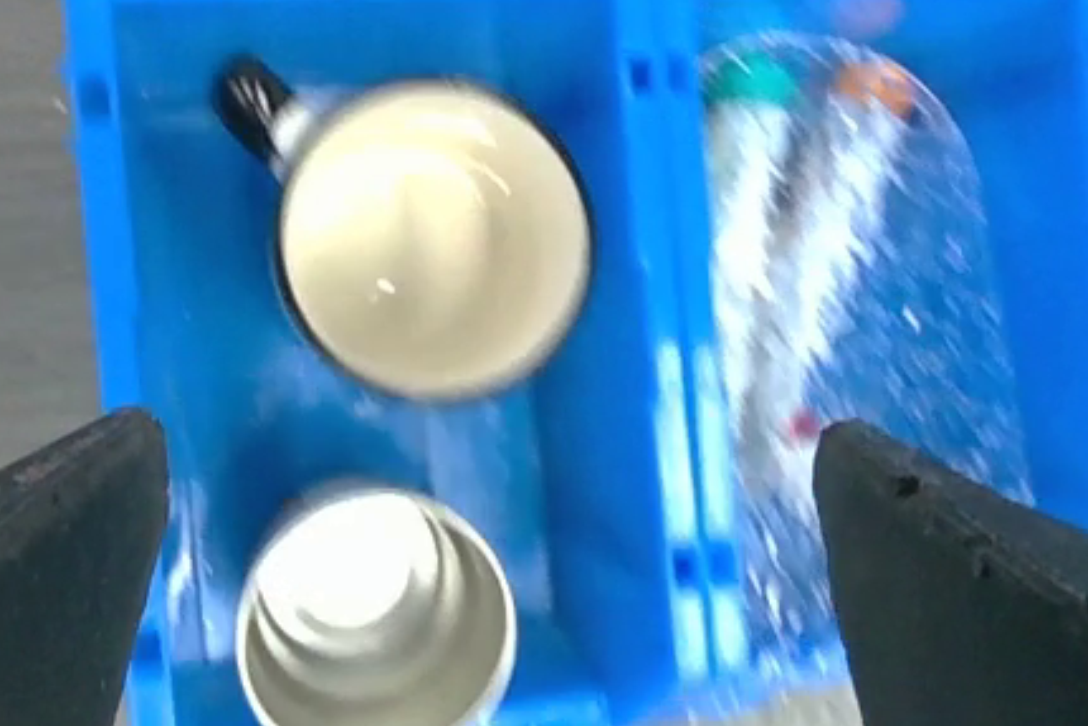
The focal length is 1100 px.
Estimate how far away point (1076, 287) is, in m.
0.344
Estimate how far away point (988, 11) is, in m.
0.347
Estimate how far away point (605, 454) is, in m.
0.333
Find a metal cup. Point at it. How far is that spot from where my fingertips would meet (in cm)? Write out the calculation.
Where the fingertips would meet: at (487, 434), depth ≈ 14.9 cm
Metal cup: at (375, 605), depth ≈ 35.2 cm
Forward = object depth - fingertip depth = 35.2 - 14.9 = 20.3 cm
Right of the fingertips ≈ -3.9 cm
Down from the fingertips ≈ 8.0 cm
Total distance = sqrt(forward^2 + right^2 + down^2) = sqrt(20.3^2 + (-3.9)^2 + 8.0^2) = 22.2 cm
